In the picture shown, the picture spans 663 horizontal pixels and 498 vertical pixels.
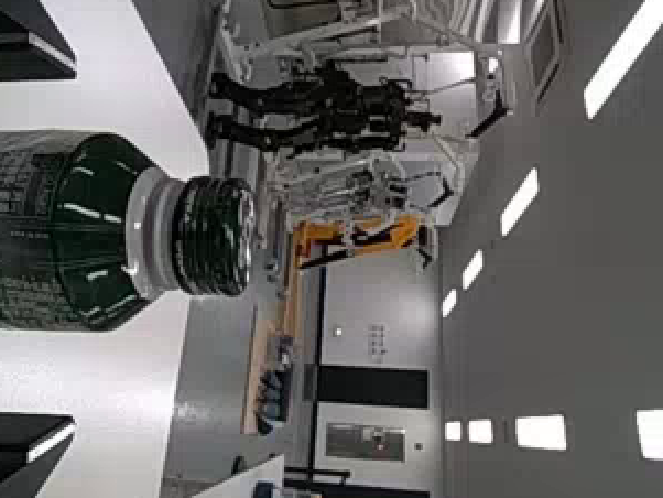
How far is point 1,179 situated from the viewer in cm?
12.5

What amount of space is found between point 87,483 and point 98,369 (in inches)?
2.72

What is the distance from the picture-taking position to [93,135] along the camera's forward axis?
0.136 meters

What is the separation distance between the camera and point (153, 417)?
0.378 meters

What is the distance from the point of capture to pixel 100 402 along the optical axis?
0.294 m

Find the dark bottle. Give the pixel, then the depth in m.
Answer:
(1, 234), 0.125 m

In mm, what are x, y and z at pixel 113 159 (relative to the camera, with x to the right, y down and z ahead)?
(-64, -26, 135)

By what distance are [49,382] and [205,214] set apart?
0.175m

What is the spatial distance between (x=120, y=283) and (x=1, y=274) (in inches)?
1.29

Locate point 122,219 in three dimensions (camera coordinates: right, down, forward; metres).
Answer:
(-0.059, -0.008, 0.130)

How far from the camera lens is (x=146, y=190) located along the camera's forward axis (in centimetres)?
13.7

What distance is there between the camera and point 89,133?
0.136 m

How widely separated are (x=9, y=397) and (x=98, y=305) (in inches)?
4.97

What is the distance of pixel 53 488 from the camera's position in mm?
249

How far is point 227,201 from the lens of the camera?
13.9cm

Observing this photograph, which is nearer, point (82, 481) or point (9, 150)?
point (9, 150)
